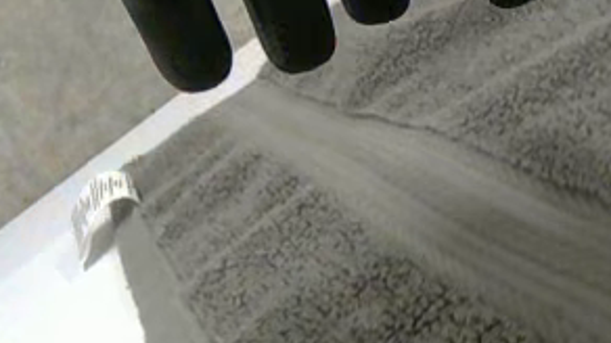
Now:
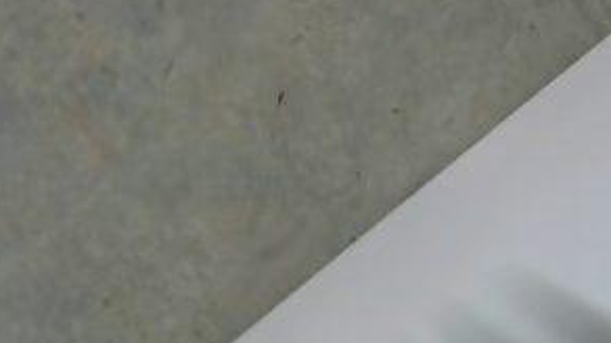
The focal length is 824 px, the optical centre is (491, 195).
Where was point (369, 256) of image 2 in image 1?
[162, 120]
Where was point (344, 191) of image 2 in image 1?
[143, 68]
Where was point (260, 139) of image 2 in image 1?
[63, 18]
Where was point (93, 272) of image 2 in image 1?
out of view
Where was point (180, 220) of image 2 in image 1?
out of view
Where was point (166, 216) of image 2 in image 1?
out of view
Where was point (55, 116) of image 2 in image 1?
out of view
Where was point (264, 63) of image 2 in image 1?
out of view
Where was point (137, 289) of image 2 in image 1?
out of view
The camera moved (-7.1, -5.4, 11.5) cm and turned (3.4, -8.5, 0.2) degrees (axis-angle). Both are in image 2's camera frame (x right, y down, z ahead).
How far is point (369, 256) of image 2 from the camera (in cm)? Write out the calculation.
In image 1: (162, 120)
Lens distortion: small
Corrected for the turn = (162, 120) rotated by (-3.4, 8.5, -0.2) degrees = (297, 172)
Shift in y = 172 - 256 = -84 px
Pixels from centre = 172 - 195 = -23 px
Depth = (focal length * move down - pixels from centre * move ahead) / shift = (824 * (-5.4) - (-23) * 11.5) / (-84) = (-4449.6 - (-264.5)) / (-84) = -4185.1 / (-84) = 49.8 cm
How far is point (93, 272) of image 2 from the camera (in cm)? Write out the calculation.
In image 1: out of view, so can't triangulate
Depth by eye ≈ 47.9 cm
